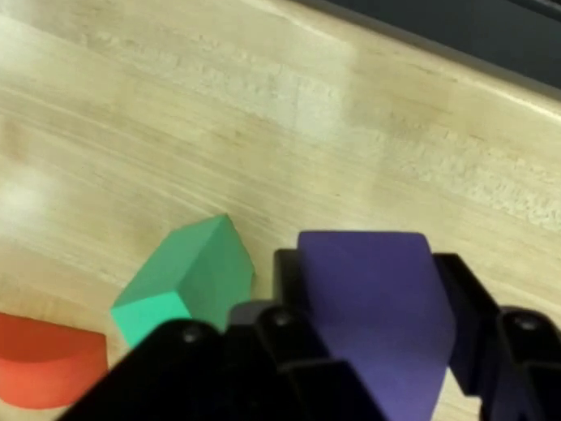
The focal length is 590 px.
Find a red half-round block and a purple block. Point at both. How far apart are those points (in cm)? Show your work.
Red half-round block: at (45, 357), depth ≈ 35.4 cm
Purple block: at (380, 308), depth ≈ 14.6 cm
Offset across the image ≈ 16.9 cm
Depth offset = 35.4 − 14.6 = 20.8 cm
Distance = √(offset across the image² + depth offset²) = √(16.9² + 20.8²) = 26.8 cm
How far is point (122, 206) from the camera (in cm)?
32.8
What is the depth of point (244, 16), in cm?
26.6
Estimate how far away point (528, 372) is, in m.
0.10
